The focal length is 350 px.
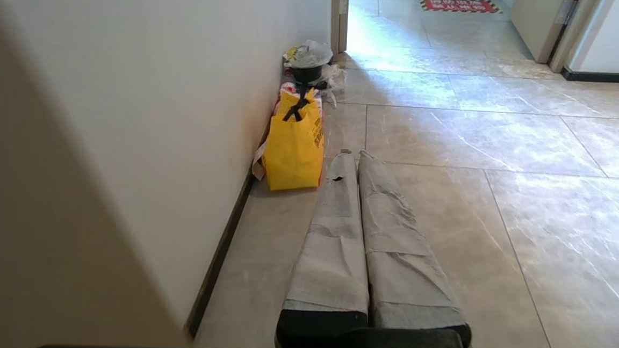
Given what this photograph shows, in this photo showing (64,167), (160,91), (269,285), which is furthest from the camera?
(269,285)

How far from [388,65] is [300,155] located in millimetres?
1123

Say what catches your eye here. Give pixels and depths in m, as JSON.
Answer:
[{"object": "floor", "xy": [462, 207], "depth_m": 1.060}]

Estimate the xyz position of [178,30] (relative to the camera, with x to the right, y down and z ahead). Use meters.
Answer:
(-0.242, -0.264, 0.656)

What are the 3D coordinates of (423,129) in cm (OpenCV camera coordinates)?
(46.5, -18.2, 140.7)

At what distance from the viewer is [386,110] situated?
151.8cm

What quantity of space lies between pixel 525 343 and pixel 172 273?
30.30 inches

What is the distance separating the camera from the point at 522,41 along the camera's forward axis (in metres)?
2.181

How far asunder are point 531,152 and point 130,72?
52.39 inches

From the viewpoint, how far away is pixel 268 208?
1074mm

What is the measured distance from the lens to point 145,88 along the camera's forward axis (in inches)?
22.29

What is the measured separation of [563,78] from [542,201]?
3.537 feet

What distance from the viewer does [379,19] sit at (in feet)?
8.412

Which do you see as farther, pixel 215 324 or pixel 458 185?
pixel 458 185

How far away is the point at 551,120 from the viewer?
1445 millimetres

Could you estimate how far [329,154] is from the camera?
1.285 metres

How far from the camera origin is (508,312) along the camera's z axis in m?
0.794

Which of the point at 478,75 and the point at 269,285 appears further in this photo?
the point at 478,75
